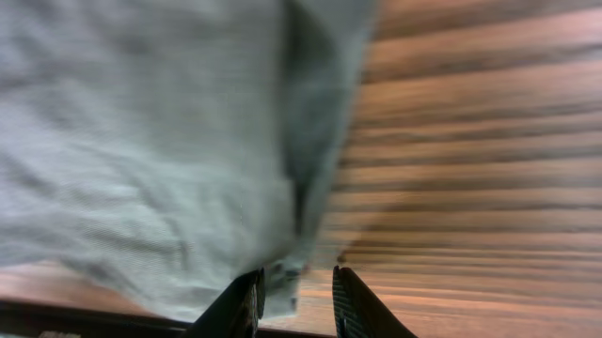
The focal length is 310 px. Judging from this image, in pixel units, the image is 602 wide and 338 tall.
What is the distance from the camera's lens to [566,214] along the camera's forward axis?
0.061 metres

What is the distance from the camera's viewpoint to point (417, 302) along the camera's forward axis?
11.5 cm

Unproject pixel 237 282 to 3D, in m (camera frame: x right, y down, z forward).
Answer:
(-0.015, 0.029, 0.077)

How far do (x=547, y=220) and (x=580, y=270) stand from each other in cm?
2.9

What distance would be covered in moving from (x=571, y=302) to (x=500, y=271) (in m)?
0.030

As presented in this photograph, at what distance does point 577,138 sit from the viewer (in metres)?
0.046

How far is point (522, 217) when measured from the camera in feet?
0.210

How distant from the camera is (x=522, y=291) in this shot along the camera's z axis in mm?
93

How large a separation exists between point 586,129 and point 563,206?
2.1 centimetres

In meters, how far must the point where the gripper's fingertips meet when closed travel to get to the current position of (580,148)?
0.075

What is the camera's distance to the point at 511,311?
0.351ft

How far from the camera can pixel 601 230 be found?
6.3 centimetres

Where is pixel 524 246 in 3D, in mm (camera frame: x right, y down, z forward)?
(54, 19, 73)

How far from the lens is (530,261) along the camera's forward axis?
0.078 metres

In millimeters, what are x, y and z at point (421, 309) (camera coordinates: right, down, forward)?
(49, 56, 119)

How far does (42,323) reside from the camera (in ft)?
0.888

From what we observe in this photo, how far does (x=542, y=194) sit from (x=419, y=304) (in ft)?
0.248

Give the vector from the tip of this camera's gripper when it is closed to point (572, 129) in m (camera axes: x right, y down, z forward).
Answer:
(0.041, -0.041, -0.050)
